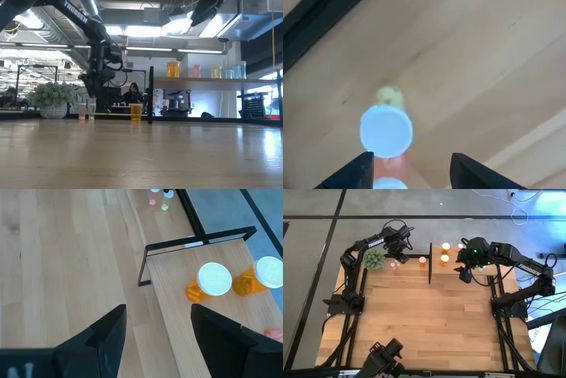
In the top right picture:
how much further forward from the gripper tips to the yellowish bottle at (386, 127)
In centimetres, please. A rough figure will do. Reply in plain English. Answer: Counting only the direction the gripper points, the yellowish bottle at (386, 127) is ahead of the jaw tips by 2cm.
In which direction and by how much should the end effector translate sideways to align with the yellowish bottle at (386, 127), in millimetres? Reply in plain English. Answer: The off-center distance of the yellowish bottle at (386, 127) from the gripper centerline is 11mm left.
